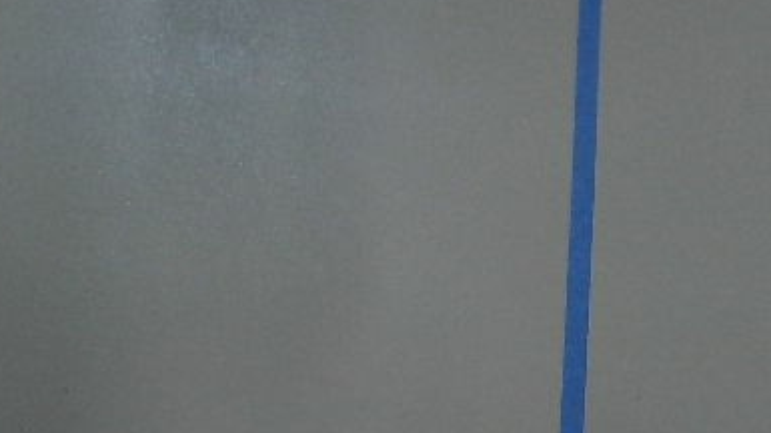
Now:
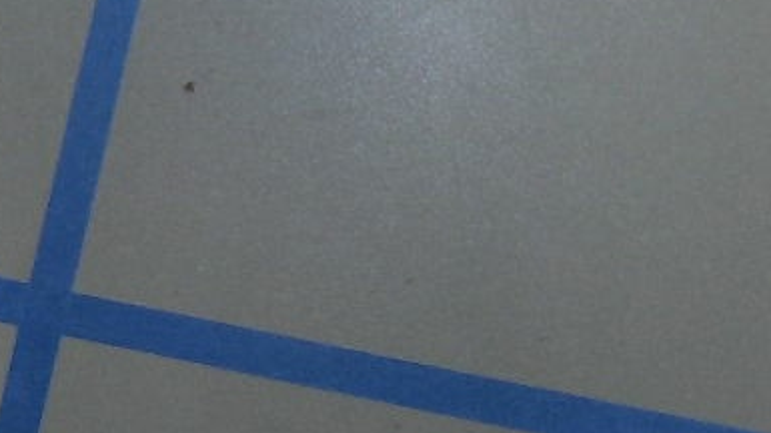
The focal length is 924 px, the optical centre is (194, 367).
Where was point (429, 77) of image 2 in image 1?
out of view
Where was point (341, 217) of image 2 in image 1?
out of view
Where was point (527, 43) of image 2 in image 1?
out of view
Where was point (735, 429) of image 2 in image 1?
out of view
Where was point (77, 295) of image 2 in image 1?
out of view
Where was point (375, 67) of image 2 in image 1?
out of view
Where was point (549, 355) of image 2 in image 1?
out of view
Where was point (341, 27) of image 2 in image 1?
out of view
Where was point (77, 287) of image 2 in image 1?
out of view
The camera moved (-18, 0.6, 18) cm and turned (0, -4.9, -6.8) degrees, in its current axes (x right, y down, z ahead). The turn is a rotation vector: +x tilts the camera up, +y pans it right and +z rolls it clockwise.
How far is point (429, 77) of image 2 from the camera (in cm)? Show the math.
Match in image 1: out of view, so can't triangulate
Depth ~ 21.0 cm
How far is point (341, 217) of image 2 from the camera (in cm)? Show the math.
Match in image 1: out of view, so can't triangulate
Depth ~ 20.7 cm
